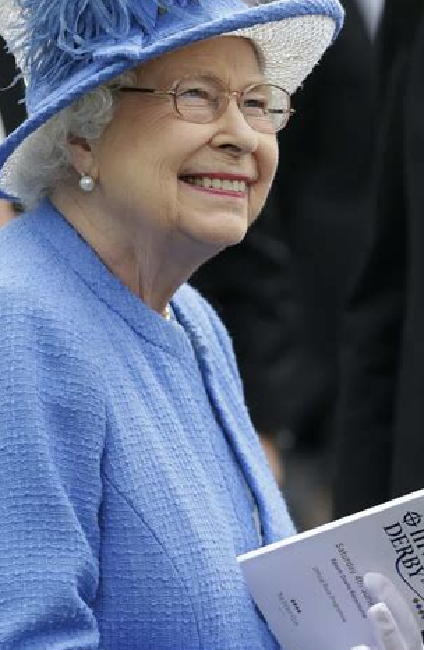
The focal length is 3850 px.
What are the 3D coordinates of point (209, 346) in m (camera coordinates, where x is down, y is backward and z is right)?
(0.03, -5.79, 0.00)

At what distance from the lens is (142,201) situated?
521 centimetres

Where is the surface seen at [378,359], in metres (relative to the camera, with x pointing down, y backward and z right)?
(0.07, -7.80, 0.34)

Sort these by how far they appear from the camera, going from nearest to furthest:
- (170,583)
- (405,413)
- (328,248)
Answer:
(170,583)
(405,413)
(328,248)

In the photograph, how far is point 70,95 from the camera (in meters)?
4.98

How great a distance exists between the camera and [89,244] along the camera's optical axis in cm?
530

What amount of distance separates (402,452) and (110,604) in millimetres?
2509

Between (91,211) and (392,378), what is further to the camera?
(392,378)

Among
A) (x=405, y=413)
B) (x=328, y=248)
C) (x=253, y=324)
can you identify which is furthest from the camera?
(x=328, y=248)

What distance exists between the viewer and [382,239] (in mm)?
7778

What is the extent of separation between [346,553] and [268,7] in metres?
0.76

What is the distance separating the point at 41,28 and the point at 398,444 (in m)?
2.44

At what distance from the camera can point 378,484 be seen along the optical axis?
772 centimetres

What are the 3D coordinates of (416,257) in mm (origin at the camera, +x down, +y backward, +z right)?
(-131, -7438, 394)

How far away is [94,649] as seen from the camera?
4.75 metres

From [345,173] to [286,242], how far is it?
0.60m

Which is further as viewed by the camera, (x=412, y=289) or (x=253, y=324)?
(x=253, y=324)

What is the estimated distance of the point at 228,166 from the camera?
17.4 ft

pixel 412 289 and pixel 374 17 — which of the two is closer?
pixel 412 289

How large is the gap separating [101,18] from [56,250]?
350 mm

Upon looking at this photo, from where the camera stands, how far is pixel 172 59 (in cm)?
520

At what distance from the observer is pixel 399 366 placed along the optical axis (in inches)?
301

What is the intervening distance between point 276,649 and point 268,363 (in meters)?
4.79
